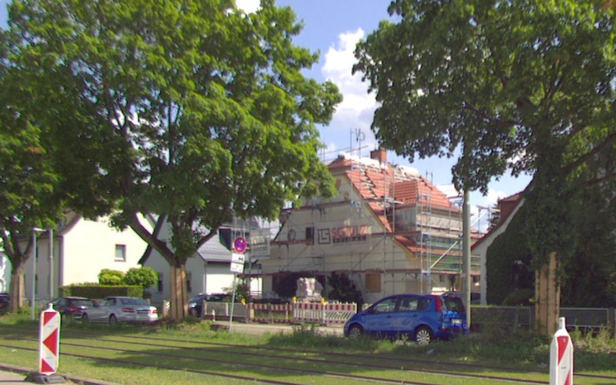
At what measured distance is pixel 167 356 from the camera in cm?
1664

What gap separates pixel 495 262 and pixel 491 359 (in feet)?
60.1

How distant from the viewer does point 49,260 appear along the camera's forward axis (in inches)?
2167

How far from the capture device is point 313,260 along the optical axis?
4130cm

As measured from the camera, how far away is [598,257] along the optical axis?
22.3 m

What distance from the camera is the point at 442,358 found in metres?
15.0

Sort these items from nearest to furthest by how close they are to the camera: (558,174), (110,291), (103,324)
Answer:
(558,174), (103,324), (110,291)

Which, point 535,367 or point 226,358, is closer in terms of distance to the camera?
point 535,367

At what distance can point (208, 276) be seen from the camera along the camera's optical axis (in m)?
51.2

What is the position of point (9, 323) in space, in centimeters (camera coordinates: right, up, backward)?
(-1481, -644, -3526)

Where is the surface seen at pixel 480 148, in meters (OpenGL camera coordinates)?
(4.85, 1.21, -18.76)

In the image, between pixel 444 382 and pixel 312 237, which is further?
pixel 312 237

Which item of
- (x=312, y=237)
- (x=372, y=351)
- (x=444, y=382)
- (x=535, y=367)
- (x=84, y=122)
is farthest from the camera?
(x=312, y=237)

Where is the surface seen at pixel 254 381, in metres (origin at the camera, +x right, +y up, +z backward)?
(-0.91, -3.16, -11.56)

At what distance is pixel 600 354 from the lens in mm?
13760

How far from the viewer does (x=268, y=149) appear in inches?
1046

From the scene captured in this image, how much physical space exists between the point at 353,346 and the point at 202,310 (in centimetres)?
2357

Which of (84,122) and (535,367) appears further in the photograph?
(84,122)

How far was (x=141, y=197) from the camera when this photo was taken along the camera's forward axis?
83.7 feet

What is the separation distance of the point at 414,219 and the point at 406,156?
1885 centimetres

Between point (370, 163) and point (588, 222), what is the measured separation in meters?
24.0

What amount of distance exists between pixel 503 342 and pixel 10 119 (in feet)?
67.6

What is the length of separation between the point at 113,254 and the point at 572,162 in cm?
5608
